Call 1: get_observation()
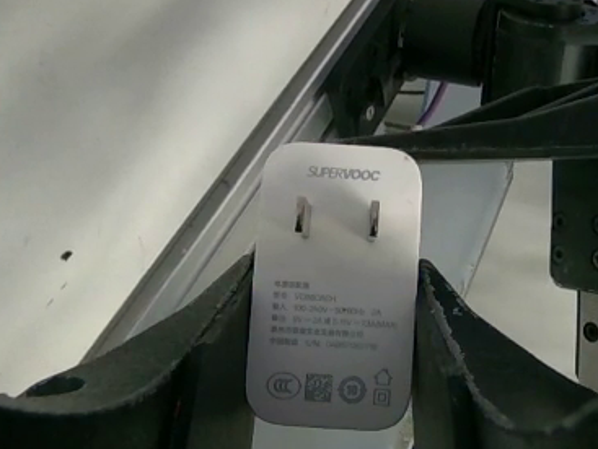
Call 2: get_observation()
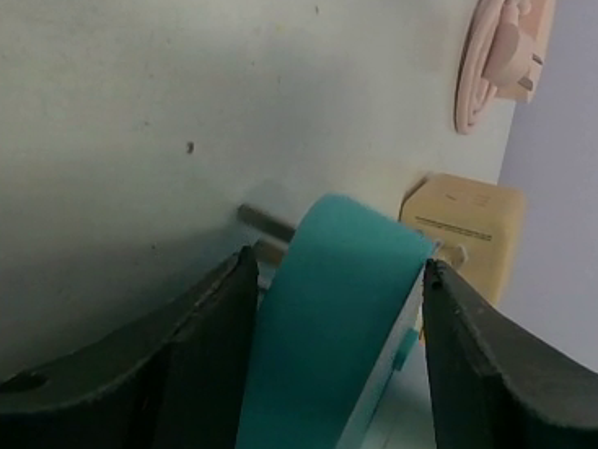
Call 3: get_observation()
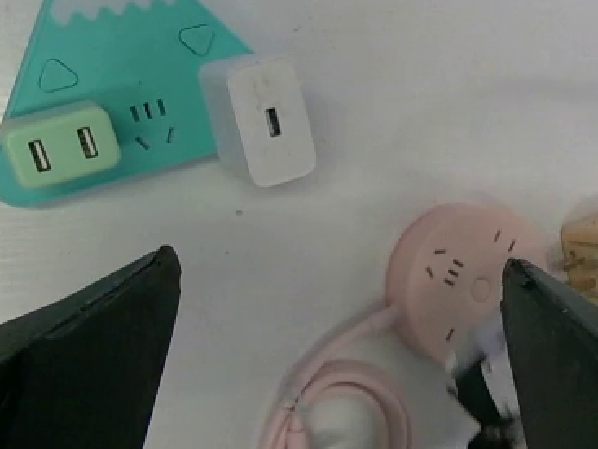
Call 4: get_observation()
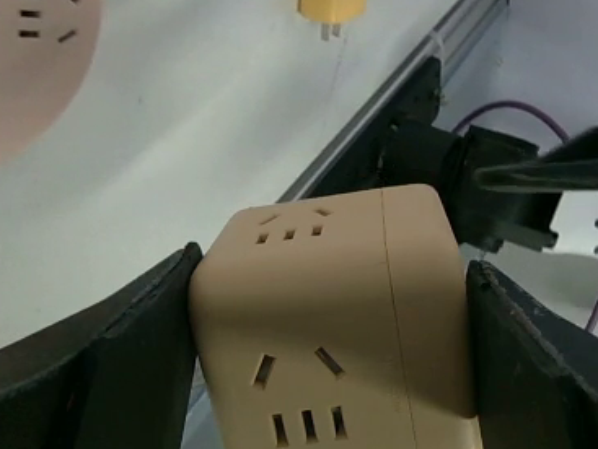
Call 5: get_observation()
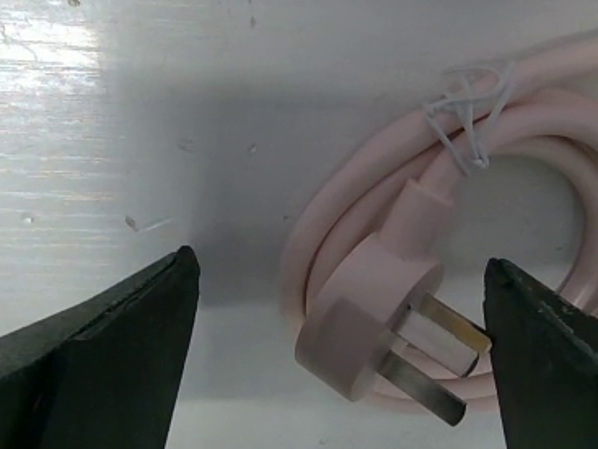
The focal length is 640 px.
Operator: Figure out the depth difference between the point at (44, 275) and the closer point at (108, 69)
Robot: Estimated 0.025 m.
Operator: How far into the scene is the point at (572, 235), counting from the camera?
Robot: The depth is 0.160 m.
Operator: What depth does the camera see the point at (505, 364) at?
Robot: It's 0.125 m away.
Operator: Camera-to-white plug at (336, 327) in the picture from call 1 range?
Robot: Maybe 0.122 m.
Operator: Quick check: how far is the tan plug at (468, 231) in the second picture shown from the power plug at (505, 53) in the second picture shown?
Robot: Roughly 0.121 m in a straight line.
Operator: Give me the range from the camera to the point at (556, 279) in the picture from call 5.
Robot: About 0.167 m from the camera.
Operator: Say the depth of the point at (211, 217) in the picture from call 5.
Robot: Roughly 0.152 m from the viewpoint.
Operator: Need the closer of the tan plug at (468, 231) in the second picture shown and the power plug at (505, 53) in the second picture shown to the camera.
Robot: The tan plug is closer.
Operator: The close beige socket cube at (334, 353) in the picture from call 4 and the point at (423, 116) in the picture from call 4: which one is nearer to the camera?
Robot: The closer one is the close beige socket cube at (334, 353) in the picture from call 4.
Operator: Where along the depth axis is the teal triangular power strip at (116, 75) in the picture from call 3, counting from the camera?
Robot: It's about 0.301 m away.
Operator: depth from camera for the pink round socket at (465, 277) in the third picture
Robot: About 0.374 m.
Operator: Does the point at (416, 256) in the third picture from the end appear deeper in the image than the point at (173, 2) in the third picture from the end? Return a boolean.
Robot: true
